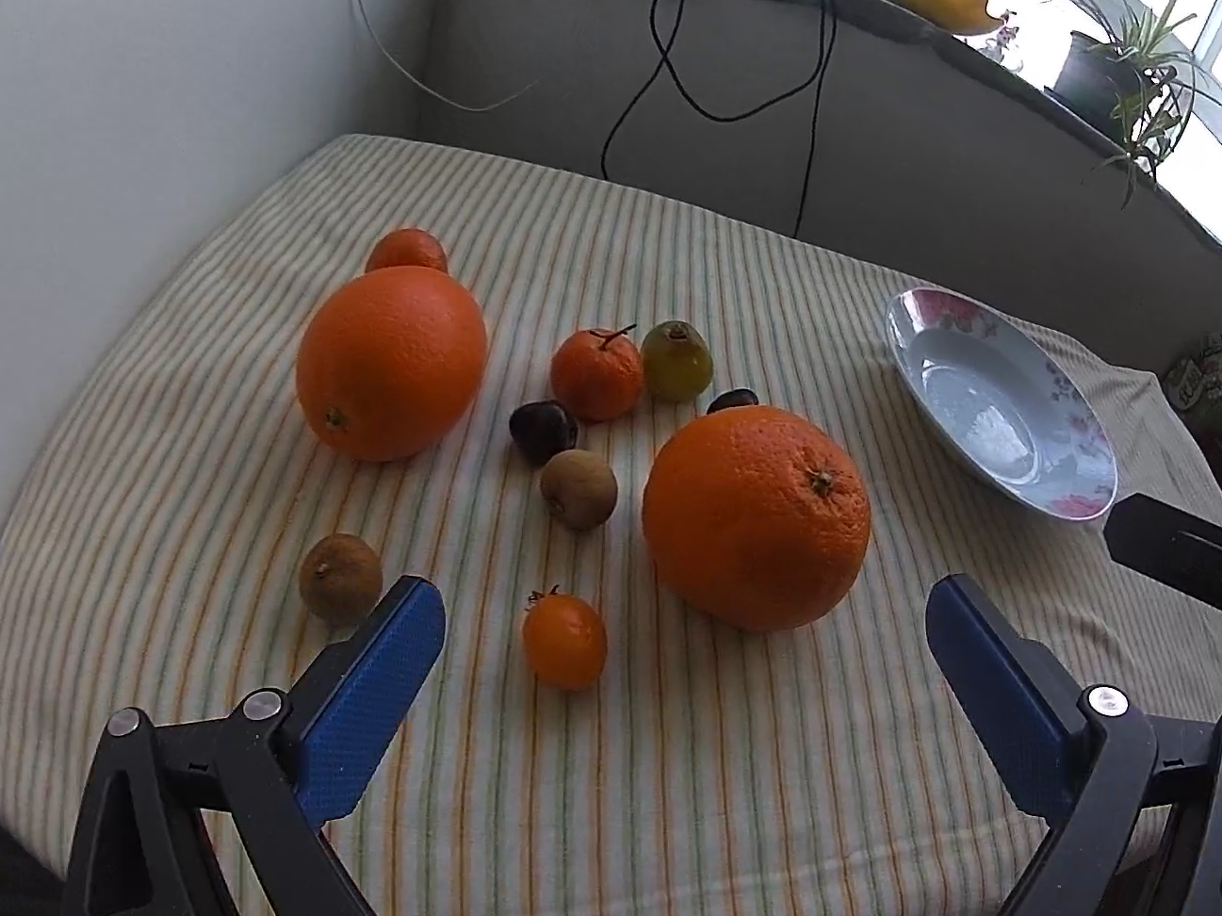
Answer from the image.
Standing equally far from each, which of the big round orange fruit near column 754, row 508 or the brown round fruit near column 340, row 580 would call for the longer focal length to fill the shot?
The brown round fruit
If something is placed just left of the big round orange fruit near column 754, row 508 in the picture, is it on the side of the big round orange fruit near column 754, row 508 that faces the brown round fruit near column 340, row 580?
Yes
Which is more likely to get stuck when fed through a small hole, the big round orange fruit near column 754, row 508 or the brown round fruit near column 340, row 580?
The big round orange fruit
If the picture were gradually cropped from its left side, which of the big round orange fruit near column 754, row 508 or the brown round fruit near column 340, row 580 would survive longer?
The big round orange fruit
